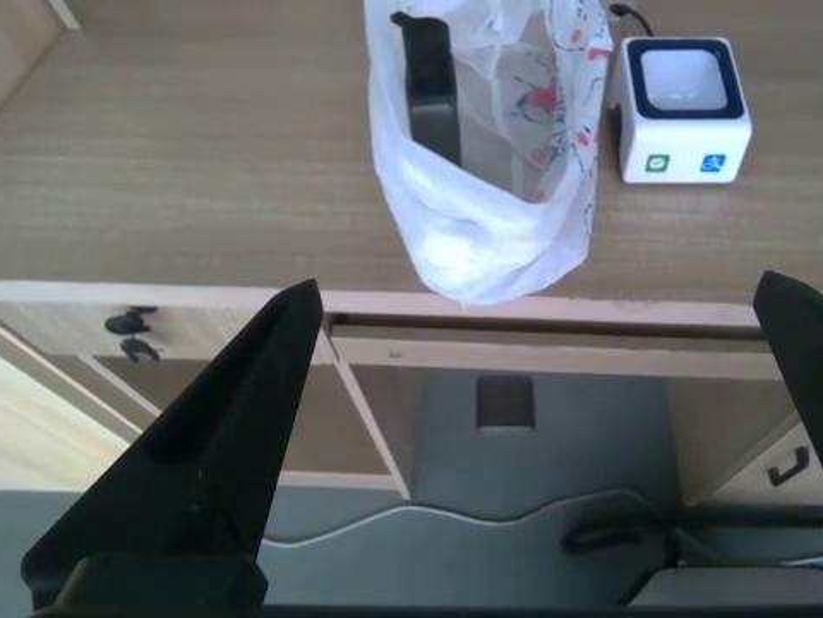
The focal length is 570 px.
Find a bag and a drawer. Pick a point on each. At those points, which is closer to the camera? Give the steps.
Bag: at (492, 215), depth ≈ 32.2 cm
Drawer: at (192, 332), depth ≈ 49.6 cm
Compare the depths: 32.2 < 49.6
Closer to the camera: bag
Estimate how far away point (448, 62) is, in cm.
37.7
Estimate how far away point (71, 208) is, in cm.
46.1
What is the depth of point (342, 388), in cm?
102.5
